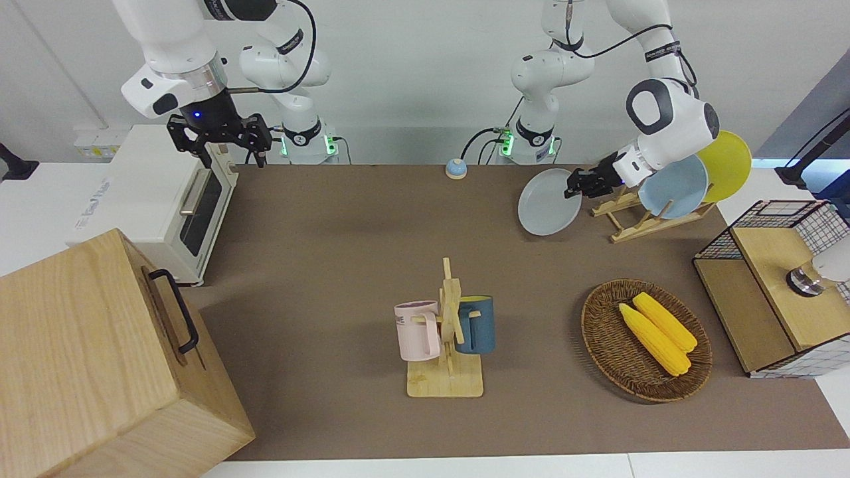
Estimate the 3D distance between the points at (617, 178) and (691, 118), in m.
0.186
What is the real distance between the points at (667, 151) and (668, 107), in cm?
8.5
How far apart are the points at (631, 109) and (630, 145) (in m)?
0.076
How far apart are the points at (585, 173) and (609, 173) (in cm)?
5.7
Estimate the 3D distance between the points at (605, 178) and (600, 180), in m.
0.036
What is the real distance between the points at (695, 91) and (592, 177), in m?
0.266
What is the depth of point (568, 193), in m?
1.039
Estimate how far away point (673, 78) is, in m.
0.883
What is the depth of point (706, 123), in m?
0.767
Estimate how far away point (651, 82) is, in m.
0.816
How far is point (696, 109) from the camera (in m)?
0.776
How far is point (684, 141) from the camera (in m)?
0.795
